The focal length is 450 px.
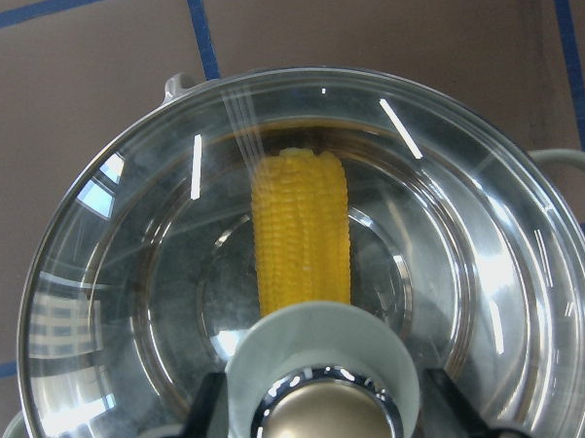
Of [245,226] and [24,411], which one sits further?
[245,226]

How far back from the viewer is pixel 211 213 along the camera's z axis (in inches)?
10.31

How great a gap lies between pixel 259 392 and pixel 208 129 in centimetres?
11.5

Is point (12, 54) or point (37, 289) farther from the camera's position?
point (12, 54)

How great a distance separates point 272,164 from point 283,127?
0.02 metres

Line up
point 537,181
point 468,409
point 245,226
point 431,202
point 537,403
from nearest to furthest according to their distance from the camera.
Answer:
point 468,409 < point 537,181 < point 537,403 < point 431,202 < point 245,226

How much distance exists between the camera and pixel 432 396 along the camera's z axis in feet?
0.46

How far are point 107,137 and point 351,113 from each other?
0.635ft

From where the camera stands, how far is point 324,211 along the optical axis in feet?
0.73

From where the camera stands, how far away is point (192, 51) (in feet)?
1.01

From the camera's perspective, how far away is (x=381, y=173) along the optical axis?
257mm

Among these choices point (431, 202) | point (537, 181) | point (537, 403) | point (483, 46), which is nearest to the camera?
point (537, 181)

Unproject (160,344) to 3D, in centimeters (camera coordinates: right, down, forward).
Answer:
(-7.7, 7.2, 26.0)

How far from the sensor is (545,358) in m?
0.20

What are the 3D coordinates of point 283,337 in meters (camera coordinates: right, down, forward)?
(-0.003, 0.039, 0.148)

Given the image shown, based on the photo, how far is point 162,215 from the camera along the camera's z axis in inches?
9.28

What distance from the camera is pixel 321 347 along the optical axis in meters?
0.14

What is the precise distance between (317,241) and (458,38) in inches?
7.37

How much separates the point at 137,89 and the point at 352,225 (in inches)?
6.83

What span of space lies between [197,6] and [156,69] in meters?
0.05

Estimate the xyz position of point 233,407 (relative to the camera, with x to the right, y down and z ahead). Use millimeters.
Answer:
(-20, 64, 152)

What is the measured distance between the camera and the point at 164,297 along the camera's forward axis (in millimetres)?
263

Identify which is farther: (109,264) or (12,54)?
(12,54)
